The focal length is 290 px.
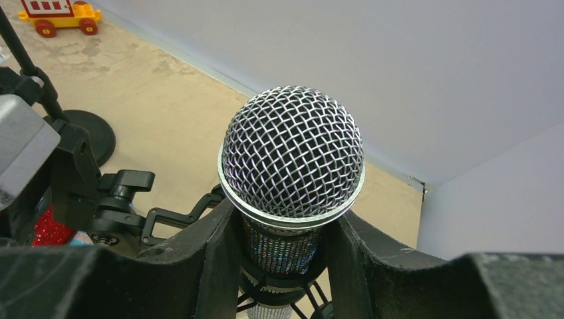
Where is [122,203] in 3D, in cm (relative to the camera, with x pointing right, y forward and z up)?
(-13.0, 22.5, -3.1)

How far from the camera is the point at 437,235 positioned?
1.810ft

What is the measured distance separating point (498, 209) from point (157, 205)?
53.3cm

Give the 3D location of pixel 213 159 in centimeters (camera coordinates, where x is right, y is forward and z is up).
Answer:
(-12.6, 49.5, 0.6)

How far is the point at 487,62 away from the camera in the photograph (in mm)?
411

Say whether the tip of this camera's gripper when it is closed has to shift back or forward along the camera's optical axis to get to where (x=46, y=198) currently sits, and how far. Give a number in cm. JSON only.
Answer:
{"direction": "forward", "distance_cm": 5.6}

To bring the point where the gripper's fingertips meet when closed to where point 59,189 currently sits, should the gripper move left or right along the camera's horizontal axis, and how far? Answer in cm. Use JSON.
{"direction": "left", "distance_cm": 15.6}

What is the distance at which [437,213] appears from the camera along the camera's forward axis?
0.588 m

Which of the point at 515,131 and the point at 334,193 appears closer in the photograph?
the point at 334,193

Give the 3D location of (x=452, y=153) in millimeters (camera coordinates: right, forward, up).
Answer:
(321, 557, 20)

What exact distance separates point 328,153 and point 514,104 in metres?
0.495

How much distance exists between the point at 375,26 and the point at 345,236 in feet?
1.406

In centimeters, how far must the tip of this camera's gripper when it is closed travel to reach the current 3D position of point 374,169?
49.0

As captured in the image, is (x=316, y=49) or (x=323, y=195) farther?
(x=316, y=49)

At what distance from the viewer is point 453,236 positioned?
0.516 meters

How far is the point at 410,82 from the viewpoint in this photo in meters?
0.478

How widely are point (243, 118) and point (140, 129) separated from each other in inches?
17.53

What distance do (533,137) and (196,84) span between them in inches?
23.52

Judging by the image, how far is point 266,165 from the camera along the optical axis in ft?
0.297

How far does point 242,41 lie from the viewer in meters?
0.535

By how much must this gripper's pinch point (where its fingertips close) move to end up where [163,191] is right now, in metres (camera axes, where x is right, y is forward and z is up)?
(-0.189, 0.295, -0.016)

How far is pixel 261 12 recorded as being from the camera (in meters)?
0.479

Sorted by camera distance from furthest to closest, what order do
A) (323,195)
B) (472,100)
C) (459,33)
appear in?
(472,100) → (459,33) → (323,195)

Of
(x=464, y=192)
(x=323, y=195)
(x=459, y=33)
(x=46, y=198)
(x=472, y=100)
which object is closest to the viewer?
(x=323, y=195)

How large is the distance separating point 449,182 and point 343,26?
39.7 cm

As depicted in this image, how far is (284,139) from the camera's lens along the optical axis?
0.091m

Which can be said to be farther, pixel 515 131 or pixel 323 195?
pixel 515 131
